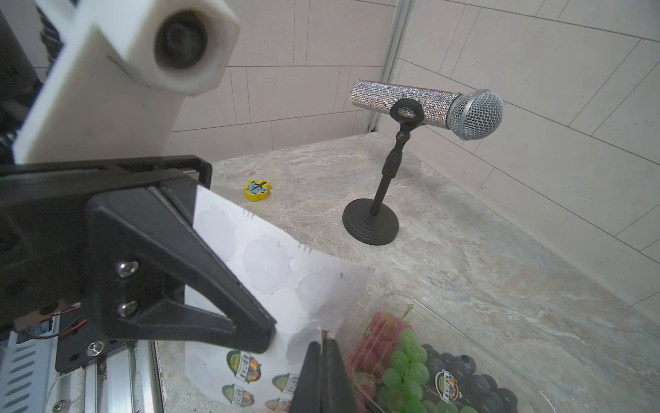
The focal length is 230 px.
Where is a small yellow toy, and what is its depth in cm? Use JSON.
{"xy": [257, 190], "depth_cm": 47.7}
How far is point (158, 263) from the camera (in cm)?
8.7
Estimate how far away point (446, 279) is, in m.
0.41
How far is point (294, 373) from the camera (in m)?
0.10
